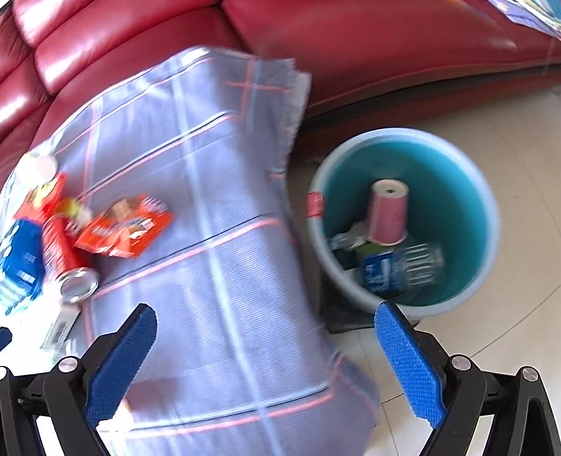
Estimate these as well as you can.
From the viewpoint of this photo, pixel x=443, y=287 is 12.5 inches away.
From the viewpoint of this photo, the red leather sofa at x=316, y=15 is 19.7 inches away.
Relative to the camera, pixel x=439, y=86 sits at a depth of 21.8 inches.
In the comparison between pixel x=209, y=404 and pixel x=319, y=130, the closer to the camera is pixel x=209, y=404.
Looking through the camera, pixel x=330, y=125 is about 23.6 inches away.
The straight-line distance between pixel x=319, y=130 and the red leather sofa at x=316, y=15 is 11.0 inches.
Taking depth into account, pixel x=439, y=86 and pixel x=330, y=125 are 12.2 inches apart.
